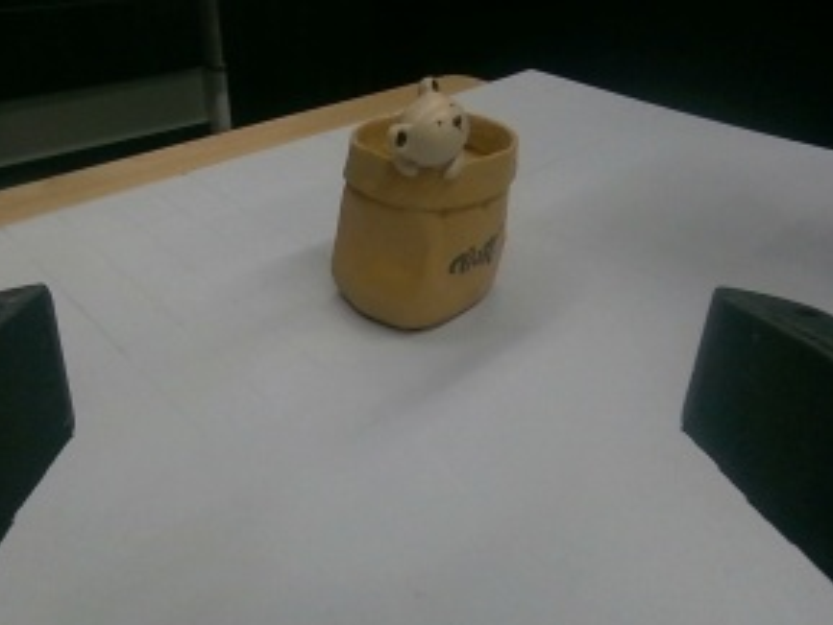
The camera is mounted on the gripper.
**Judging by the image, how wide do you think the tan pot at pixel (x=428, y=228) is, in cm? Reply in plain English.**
The tan pot at pixel (x=428, y=228) is roughly 7.3 centimeters across.

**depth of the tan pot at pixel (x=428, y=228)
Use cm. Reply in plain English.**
The tan pot at pixel (x=428, y=228) has a depth from the camera of 25.8 centimeters.

